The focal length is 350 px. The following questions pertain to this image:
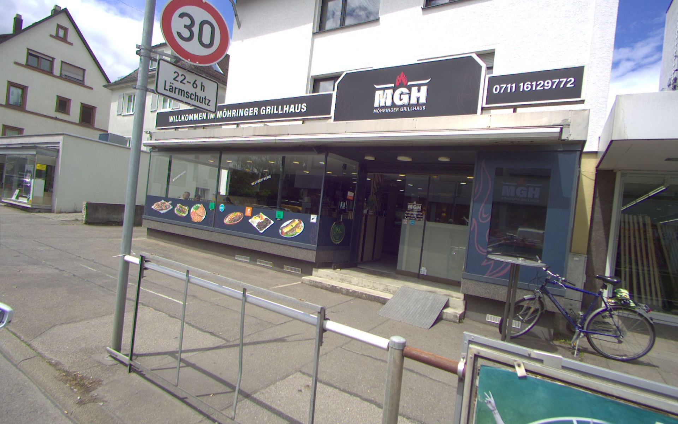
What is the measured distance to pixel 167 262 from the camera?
7.60 meters

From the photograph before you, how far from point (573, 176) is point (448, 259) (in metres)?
2.84

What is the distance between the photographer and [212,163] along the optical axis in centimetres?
1192

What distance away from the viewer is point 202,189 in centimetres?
2075

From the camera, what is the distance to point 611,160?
633cm

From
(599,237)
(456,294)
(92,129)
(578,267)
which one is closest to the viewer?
(456,294)

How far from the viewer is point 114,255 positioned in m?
7.68

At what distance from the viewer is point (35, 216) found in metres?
12.9

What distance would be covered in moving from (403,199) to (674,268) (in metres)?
10.5

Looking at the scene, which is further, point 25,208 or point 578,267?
point 25,208

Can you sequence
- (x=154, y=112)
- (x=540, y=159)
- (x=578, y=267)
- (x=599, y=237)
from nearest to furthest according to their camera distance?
1. (x=540, y=159)
2. (x=578, y=267)
3. (x=599, y=237)
4. (x=154, y=112)

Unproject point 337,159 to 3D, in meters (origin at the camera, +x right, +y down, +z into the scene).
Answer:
(-0.06, -1.26, 7.41)

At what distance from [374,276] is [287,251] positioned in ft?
6.32

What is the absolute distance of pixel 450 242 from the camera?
281 inches

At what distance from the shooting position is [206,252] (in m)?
9.12

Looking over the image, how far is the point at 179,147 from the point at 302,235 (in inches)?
196

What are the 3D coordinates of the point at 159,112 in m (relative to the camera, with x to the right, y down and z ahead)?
(-10.77, -6.25, 20.74)

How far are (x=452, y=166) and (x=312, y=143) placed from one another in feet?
9.32

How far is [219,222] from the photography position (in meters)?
8.73

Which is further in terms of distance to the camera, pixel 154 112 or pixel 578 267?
pixel 154 112

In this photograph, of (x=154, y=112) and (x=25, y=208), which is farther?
(x=154, y=112)

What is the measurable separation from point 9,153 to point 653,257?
22279 mm

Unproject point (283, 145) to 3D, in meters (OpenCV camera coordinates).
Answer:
(-1.26, -1.61, 7.71)
